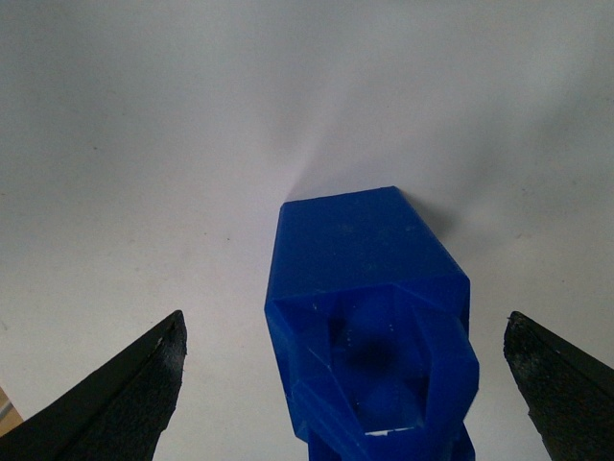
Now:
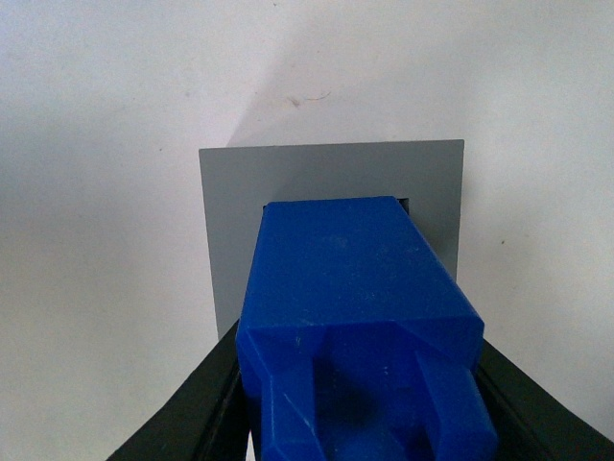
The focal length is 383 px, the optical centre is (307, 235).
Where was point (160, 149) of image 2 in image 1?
out of view
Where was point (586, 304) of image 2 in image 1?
out of view
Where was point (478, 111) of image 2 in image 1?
out of view
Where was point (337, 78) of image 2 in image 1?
out of view
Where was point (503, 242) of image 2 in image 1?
out of view
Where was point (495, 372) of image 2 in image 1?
on the gripper
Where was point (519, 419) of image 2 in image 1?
on the gripper
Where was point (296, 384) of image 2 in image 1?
on the gripper
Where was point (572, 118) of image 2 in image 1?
out of view
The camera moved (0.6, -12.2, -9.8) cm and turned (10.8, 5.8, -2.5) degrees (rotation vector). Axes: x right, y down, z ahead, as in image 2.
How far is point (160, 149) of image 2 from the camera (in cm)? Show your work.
In image 1: out of view, so can't triangulate
Depth ~ 19.8 cm
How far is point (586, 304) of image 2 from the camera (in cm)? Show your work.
In image 1: out of view, so can't triangulate
Depth ~ 25.7 cm
